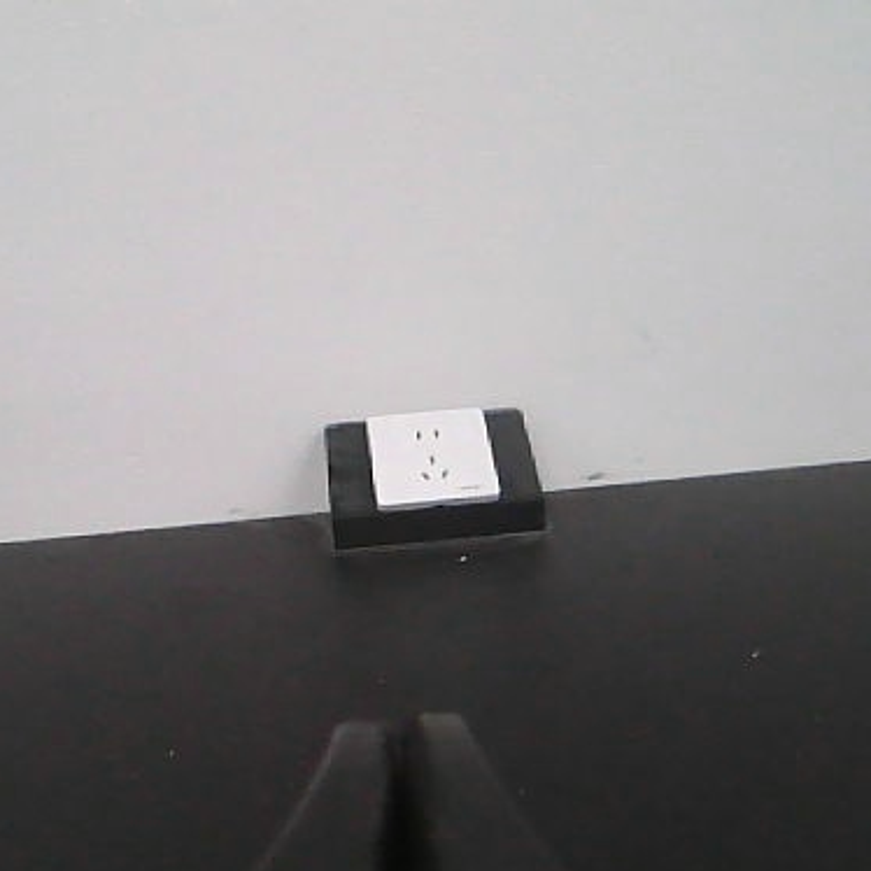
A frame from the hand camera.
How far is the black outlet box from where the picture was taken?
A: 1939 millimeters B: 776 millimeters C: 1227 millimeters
B
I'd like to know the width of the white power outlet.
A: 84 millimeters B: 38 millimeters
A
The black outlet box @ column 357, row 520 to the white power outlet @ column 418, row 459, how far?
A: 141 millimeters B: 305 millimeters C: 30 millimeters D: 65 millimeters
D
